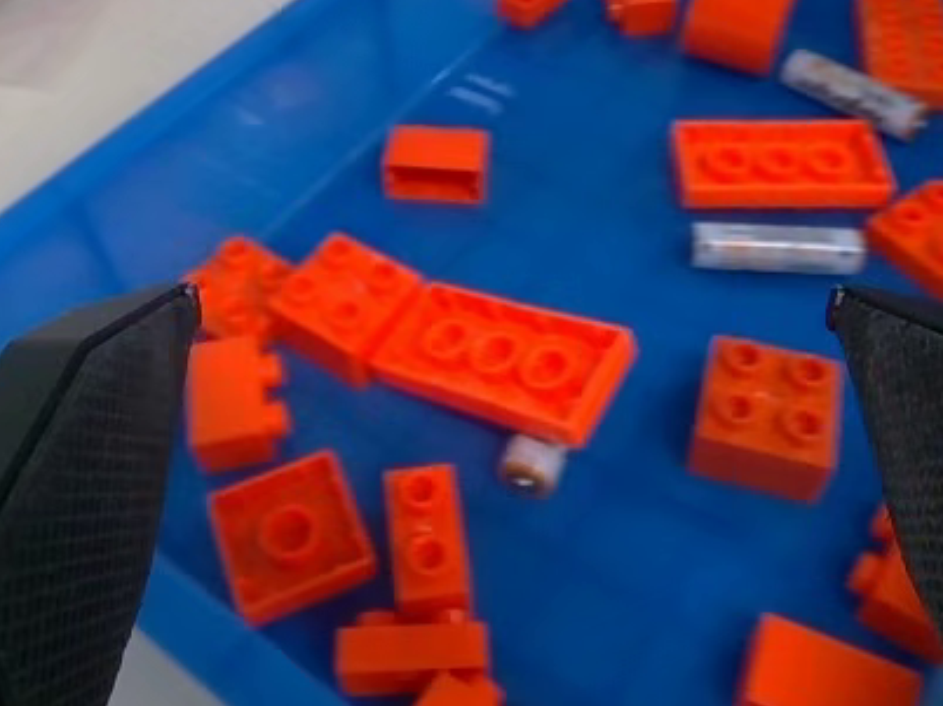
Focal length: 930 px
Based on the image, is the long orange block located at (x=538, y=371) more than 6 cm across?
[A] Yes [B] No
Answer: B
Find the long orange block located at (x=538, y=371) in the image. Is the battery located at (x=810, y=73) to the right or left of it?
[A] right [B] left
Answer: A
